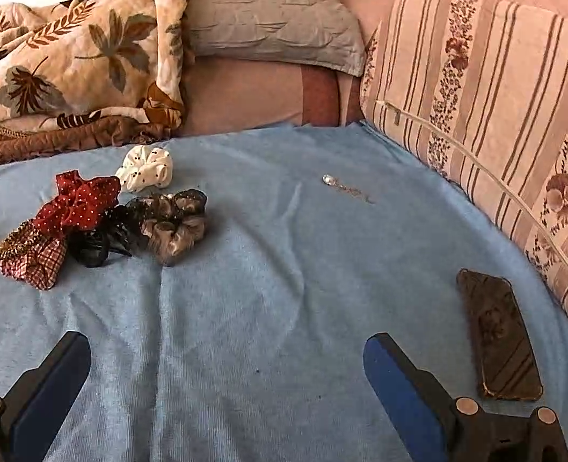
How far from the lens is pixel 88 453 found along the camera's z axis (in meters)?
0.149

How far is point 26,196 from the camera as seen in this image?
37.7 cm

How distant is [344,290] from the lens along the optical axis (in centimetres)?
31.0

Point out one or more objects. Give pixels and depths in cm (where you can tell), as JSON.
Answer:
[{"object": "dark patterned phone", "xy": [497, 335], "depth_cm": 26.6}, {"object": "pendant", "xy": [344, 188], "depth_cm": 47.5}, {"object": "striped floral cushion", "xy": [529, 125]}]

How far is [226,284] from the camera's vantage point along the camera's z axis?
30.1cm

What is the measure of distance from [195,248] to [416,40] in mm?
528

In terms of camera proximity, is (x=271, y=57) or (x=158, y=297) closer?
(x=158, y=297)

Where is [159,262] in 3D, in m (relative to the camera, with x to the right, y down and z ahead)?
(-0.124, 0.032, 0.313)

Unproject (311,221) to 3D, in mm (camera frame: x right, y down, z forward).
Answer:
(34, -11, 399)

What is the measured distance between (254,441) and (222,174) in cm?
36.9

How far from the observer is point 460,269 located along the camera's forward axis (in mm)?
356

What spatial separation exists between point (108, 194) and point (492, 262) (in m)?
0.466

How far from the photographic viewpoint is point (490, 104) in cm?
38.0

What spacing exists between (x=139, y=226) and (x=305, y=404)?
0.230m

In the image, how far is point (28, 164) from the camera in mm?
465

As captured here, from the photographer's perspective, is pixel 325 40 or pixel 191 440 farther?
pixel 325 40

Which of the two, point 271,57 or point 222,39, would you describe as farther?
point 271,57

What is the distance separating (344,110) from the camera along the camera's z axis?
0.737 m
